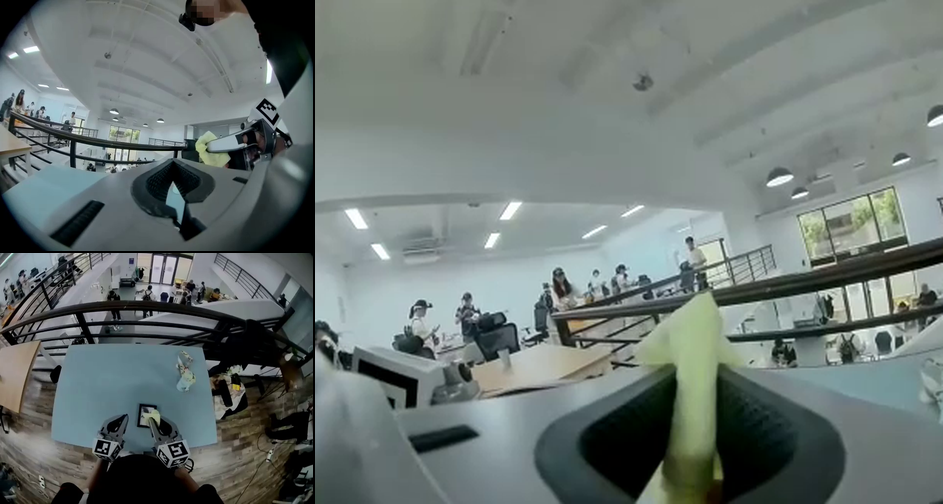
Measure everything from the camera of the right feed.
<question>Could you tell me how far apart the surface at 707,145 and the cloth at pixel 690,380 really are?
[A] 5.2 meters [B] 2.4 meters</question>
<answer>[A]</answer>
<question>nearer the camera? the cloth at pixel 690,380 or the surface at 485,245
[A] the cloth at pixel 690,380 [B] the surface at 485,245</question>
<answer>[A]</answer>
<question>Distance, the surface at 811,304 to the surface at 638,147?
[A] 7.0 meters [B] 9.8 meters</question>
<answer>[A]</answer>
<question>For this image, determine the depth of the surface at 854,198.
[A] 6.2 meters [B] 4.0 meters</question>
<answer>[B]</answer>
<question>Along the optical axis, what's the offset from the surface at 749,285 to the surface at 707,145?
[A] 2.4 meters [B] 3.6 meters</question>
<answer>[B]</answer>
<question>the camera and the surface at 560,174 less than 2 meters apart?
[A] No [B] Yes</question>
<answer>[A]</answer>
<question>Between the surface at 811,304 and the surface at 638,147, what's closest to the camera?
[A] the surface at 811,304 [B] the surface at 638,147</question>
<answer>[B]</answer>
